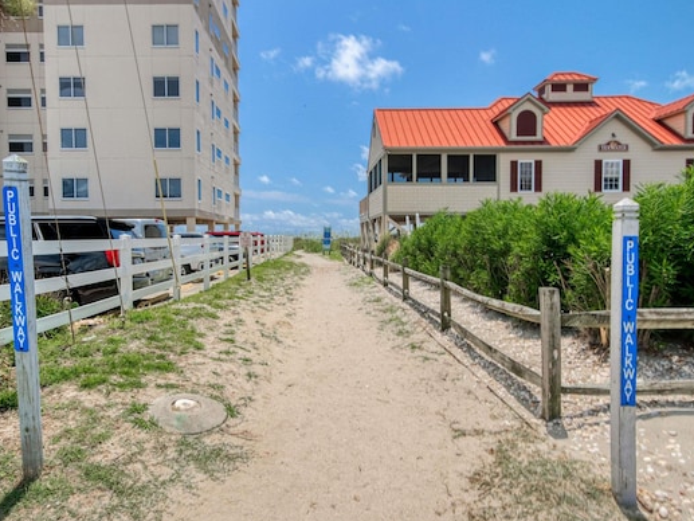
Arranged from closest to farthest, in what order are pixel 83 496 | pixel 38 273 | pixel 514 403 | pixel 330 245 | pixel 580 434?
pixel 83 496 < pixel 580 434 < pixel 514 403 < pixel 38 273 < pixel 330 245

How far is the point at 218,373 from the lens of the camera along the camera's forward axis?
17.9ft

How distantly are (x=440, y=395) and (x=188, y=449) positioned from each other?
2.80 m

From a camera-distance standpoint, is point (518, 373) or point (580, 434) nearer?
point (580, 434)

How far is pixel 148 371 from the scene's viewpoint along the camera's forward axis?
5051 millimetres

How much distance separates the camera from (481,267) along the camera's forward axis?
935cm

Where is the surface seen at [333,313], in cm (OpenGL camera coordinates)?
(-31, -121, -1092)

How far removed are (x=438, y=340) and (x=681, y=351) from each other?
3.16 meters

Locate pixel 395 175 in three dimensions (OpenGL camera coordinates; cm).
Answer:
(260, 460, -2591)

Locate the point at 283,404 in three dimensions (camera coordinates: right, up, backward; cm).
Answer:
(-68, -155, -510)

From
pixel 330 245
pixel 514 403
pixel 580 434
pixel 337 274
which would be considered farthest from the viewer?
pixel 330 245

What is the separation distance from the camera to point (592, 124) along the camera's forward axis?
76.6 feet

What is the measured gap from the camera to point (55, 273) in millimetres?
7755

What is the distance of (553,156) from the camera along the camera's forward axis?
75.9 feet

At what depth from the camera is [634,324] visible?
3.04m

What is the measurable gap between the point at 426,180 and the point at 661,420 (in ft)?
68.9

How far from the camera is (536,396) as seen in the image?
489 cm

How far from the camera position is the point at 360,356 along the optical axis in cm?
714

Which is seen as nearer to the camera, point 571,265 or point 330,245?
point 571,265

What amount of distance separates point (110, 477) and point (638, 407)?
14.1 ft

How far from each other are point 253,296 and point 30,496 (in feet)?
28.1

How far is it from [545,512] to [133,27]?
32576 mm

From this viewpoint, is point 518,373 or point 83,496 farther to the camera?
point 518,373
